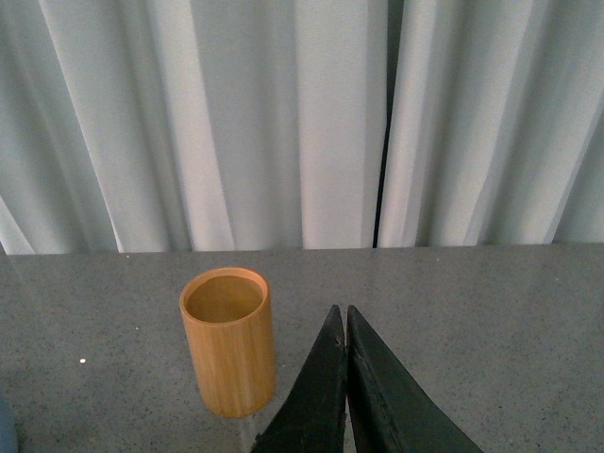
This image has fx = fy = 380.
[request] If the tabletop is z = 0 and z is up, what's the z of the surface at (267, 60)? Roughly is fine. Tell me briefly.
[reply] The surface at (267, 60) is 12 inches above the tabletop.
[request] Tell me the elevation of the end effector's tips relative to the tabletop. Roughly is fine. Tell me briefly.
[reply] The tool tip's height over the tabletop is 11 inches.
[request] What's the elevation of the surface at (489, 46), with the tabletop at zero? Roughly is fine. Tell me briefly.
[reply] The surface at (489, 46) is 12 inches above the tabletop.
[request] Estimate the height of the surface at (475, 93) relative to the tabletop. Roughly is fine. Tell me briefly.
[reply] The surface at (475, 93) is 10 inches above the tabletop.
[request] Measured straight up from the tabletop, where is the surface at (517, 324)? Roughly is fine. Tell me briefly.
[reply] The surface at (517, 324) is 0 inches above the tabletop.
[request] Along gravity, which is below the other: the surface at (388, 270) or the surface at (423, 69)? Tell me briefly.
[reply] The one that's lower is the surface at (388, 270).
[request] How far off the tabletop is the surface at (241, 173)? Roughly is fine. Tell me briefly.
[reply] Relative to the tabletop, the height of the surface at (241, 173) is 5 inches.
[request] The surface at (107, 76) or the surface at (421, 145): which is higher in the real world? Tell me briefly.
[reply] Of the surface at (107, 76) and the surface at (421, 145), the surface at (107, 76) is higher.
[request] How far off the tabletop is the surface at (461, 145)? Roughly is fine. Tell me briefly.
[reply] Relative to the tabletop, the height of the surface at (461, 145) is 7 inches.
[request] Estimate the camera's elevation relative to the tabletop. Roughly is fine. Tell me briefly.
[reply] The lens's height over the tabletop is 14 inches.
